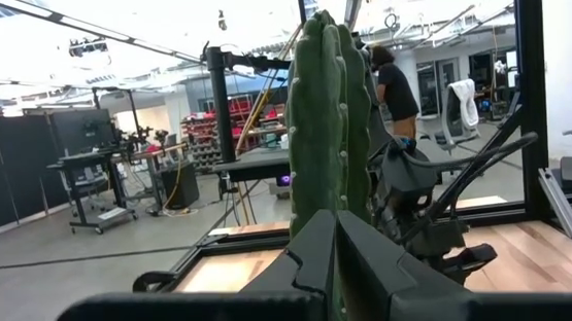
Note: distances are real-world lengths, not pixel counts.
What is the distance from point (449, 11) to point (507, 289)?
4.832 meters

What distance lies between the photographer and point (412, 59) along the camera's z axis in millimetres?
4598

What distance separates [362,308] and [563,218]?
68.8cm

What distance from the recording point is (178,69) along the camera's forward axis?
16.938 ft

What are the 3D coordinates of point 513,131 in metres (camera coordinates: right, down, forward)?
(0.434, -0.056, 0.608)

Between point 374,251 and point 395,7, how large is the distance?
5036 mm

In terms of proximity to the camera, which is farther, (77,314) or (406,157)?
(406,157)

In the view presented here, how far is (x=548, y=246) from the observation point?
0.551 meters

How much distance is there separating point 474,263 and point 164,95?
5279 millimetres

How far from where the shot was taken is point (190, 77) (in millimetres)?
5167

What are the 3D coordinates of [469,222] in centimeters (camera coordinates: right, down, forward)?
(38.9, 13.2, 68.2)

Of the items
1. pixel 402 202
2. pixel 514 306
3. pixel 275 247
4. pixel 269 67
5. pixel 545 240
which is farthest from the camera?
pixel 269 67

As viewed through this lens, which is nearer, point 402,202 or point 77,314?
point 77,314

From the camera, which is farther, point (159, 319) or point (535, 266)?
point (535, 266)

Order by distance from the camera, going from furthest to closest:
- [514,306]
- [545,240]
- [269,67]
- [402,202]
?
[269,67]
[545,240]
[402,202]
[514,306]

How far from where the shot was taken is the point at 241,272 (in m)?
0.674

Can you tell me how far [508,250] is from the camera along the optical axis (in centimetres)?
56.5

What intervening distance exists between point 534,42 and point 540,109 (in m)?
0.122

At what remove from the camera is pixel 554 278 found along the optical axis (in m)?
0.464

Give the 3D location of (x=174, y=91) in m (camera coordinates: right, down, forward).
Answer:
(-1.673, -1.050, 5.145)

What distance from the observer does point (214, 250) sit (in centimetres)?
78.5

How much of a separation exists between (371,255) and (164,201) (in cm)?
480.9

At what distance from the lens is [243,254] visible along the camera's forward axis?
0.761 metres
